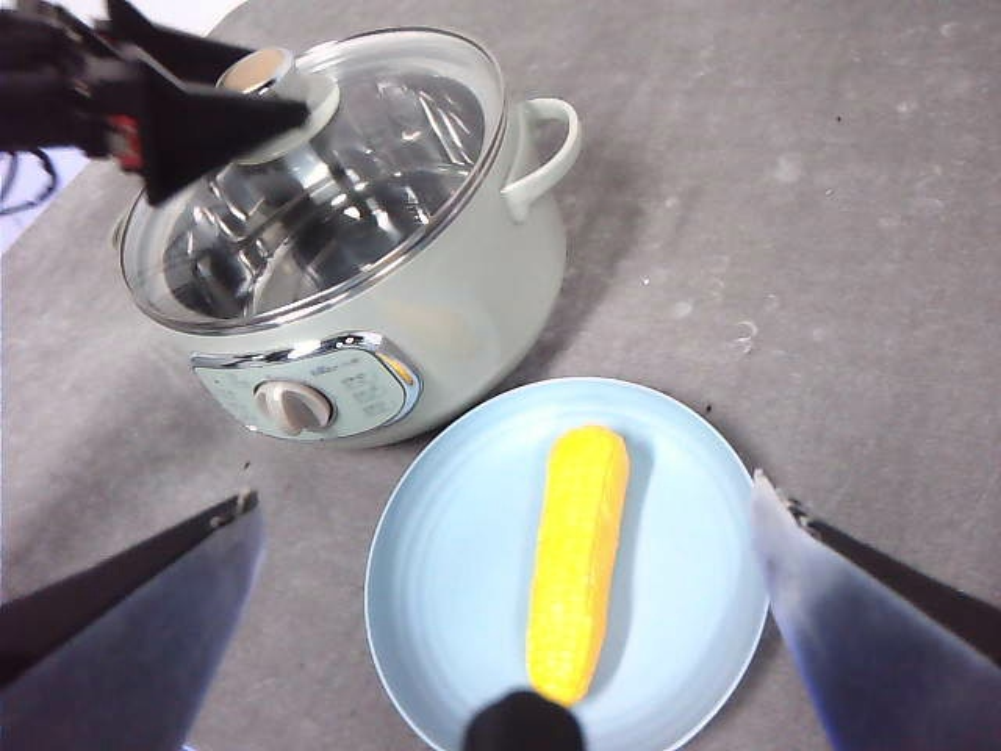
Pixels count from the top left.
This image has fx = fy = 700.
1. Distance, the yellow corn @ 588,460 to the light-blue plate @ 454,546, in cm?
approximately 9cm
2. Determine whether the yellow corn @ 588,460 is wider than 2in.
no
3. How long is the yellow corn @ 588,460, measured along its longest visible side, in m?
approximately 0.13m
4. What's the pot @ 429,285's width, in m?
approximately 0.18m
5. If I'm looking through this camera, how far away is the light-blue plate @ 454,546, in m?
approximately 0.38m
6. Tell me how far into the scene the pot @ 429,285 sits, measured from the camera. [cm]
approximately 35cm
